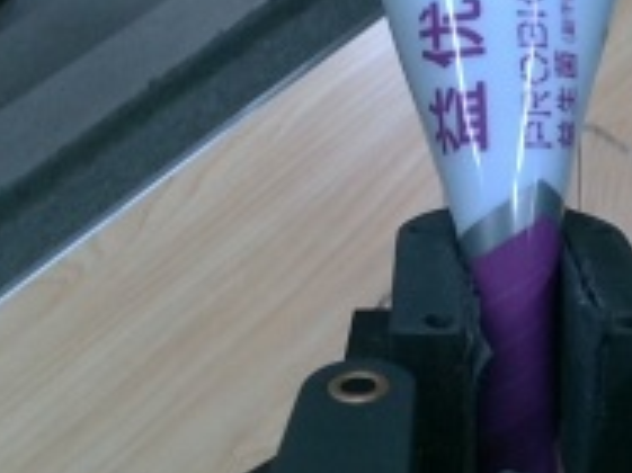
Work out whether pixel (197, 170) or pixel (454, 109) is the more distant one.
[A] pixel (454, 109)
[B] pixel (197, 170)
[B] pixel (197, 170)
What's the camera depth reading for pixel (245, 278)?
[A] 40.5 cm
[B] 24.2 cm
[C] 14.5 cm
[A] 40.5 cm
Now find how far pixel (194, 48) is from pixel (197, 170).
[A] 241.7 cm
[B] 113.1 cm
[B] 113.1 cm
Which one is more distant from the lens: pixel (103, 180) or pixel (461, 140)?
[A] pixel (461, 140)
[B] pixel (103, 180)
[B] pixel (103, 180)
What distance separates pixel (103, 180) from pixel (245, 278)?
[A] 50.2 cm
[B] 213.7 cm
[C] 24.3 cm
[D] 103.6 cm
[D] 103.6 cm
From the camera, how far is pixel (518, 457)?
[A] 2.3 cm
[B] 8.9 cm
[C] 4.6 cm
[B] 8.9 cm
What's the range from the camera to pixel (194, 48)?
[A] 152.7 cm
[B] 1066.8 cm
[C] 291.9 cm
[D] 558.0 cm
[A] 152.7 cm
